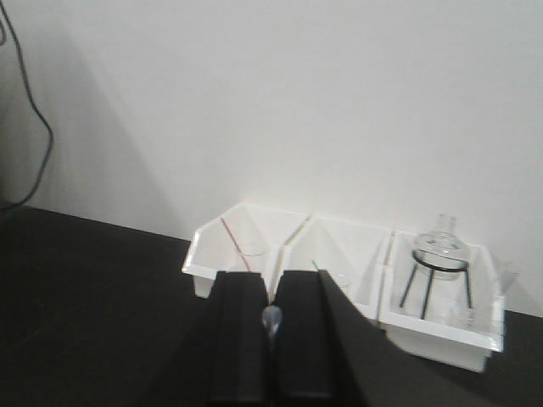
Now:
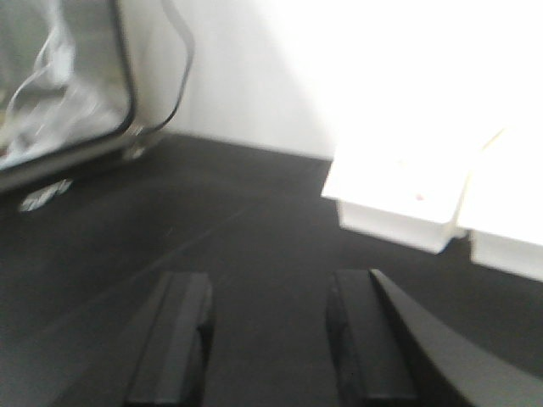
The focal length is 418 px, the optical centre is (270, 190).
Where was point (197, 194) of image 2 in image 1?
[65, 273]
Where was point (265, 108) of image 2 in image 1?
[128, 194]
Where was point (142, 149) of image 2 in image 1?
out of view
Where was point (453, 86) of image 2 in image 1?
[275, 191]
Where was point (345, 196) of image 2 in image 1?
[201, 273]
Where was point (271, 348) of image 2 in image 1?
[148, 392]
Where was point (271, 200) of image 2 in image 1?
[136, 276]
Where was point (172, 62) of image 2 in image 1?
[35, 146]
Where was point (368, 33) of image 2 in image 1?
[217, 148]
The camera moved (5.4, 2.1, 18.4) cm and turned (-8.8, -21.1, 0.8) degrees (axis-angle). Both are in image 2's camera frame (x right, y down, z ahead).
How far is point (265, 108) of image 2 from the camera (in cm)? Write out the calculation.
Same point in image 1: (128, 194)
Lens distortion: small
Without the rotation = (128, 194) rotated by (8.8, 21.1, -0.8) degrees = (286, 131)
Disparity in y = 131 - 108 = 23 px
Pixels from centre = 131 - 190 = -59 px
Depth = (focal length × move down - pixels from centre × move ahead) / disparity = (418 × 2.1 - (-59) × 18.4) / 23 = (877.8 - (-1085.6)) / 23 = 1963.4 / 23 = 85.4 cm
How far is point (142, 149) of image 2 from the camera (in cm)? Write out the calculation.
Same point in image 1: out of view, so can't triangulate
Depth by eye ≈ 92.9 cm
